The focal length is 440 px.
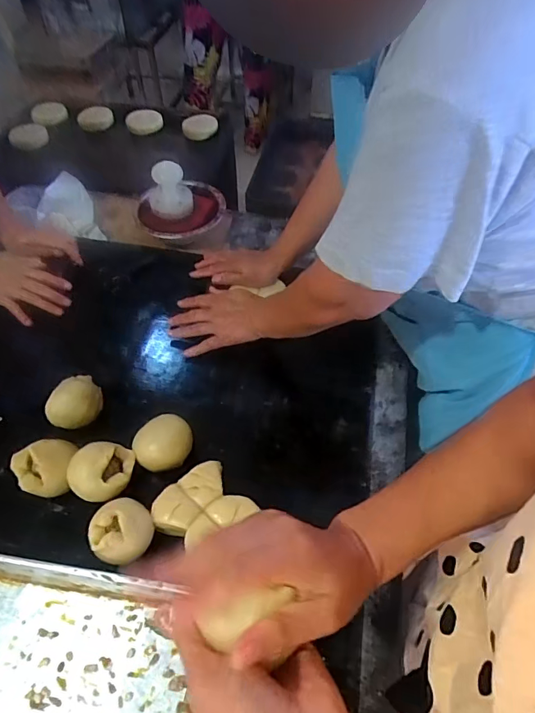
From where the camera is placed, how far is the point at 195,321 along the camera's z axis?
2.384 feet

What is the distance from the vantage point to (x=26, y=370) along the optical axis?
710 mm

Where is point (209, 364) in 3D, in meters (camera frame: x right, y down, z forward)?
(-0.094, 0.013, 0.709)

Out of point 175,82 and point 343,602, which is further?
point 175,82

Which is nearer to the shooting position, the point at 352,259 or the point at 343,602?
the point at 343,602

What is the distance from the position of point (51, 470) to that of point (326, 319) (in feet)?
1.292

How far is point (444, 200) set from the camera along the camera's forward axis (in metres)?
0.346

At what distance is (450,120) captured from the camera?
297 mm

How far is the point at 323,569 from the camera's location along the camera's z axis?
0.272 m

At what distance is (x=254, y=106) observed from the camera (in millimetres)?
2174

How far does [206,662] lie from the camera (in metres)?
0.255

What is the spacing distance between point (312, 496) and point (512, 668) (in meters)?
0.389

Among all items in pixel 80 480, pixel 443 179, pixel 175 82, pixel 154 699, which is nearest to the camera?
pixel 443 179

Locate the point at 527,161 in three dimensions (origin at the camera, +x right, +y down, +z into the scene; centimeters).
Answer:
(19.3, -14.4, 32.6)

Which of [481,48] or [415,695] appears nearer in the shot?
[481,48]

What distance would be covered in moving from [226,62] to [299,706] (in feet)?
9.143

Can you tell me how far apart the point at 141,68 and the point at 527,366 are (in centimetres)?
244.0

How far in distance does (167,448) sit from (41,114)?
3.668 feet

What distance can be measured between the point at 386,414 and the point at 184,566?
489 mm

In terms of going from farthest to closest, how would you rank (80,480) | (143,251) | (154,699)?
1. (143,251)
2. (80,480)
3. (154,699)

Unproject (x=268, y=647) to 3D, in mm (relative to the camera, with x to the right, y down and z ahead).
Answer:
(1, 161, 243)

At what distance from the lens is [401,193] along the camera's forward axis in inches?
13.84

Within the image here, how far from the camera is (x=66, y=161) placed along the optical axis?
123.6 cm
